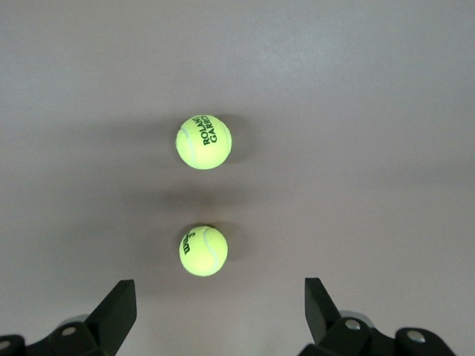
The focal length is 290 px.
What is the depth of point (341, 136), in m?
0.387
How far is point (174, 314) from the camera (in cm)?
47.9
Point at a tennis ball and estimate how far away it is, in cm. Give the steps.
Position in the image: (203, 142)
Endpoints: (176, 142), (231, 142)
Apparent size = 231 - 176 = 55 px
Physical size ≈ 6.5 cm
Depth = focal length · physical size / apparent size = 290 · 6.5 / 55 = 34.3 cm
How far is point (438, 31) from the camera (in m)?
0.348
